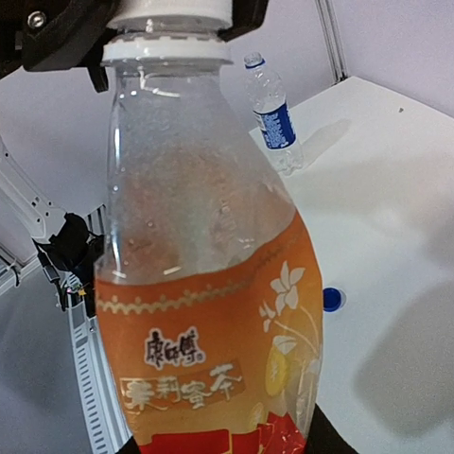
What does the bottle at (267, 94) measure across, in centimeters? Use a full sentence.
The span of the bottle at (267, 94) from edge to edge is 5.5 centimeters.
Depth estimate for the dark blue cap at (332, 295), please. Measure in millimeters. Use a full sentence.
The dark blue cap at (332, 295) is at a depth of 401 millimeters.
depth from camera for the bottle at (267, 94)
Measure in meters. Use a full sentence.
From where the picture was taken, the bottle at (267, 94) is about 0.471 meters away.
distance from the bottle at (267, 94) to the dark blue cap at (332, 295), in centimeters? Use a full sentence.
As the crow flies, the bottle at (267, 94) to the dark blue cap at (332, 295) is 31.3 centimeters.
